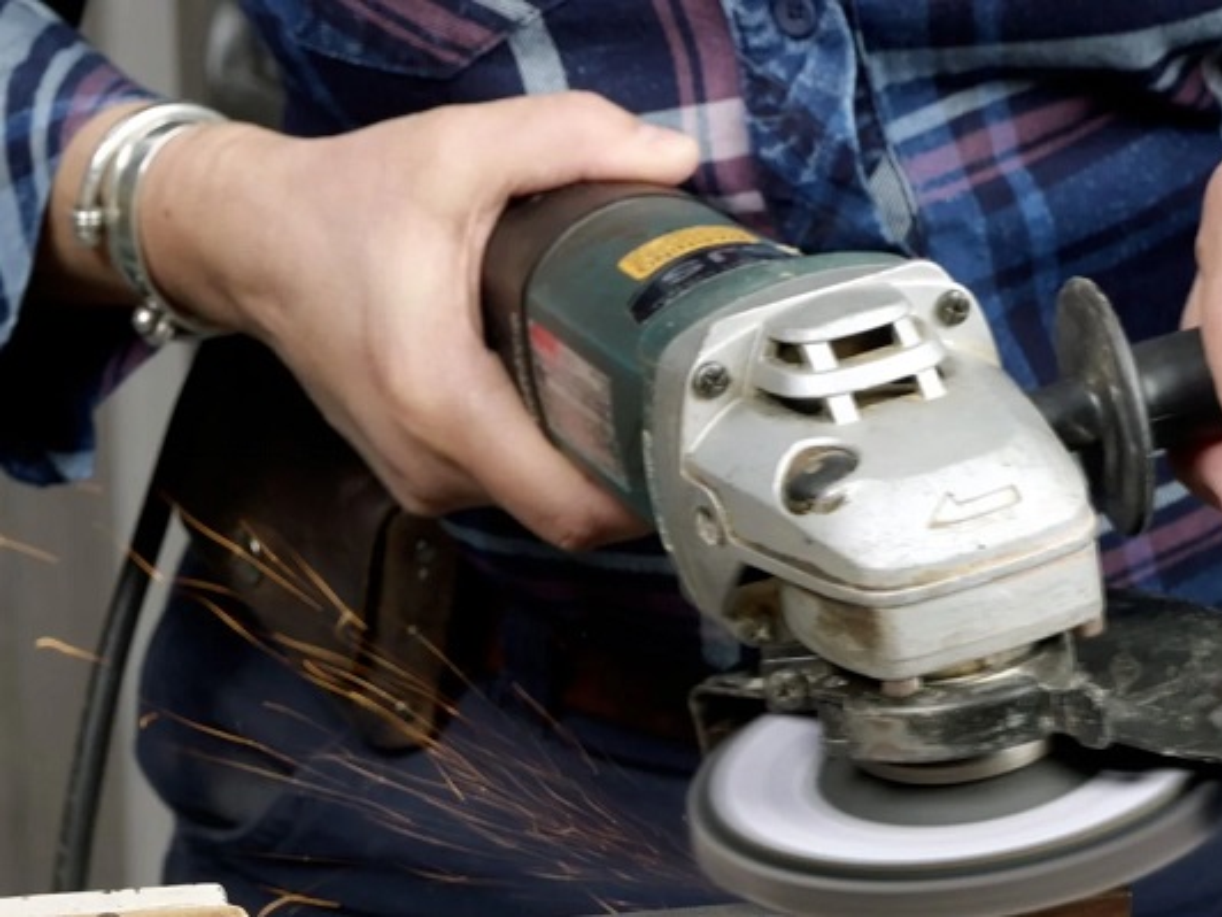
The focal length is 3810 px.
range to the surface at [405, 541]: 96 cm
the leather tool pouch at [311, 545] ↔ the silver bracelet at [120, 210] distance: 10 cm
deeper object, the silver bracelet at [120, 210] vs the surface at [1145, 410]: the silver bracelet at [120, 210]
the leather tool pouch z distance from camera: 98 cm
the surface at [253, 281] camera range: 90 cm
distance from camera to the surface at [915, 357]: 75 cm
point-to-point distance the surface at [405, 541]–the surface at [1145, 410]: 26 cm
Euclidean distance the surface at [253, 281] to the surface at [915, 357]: 21 cm
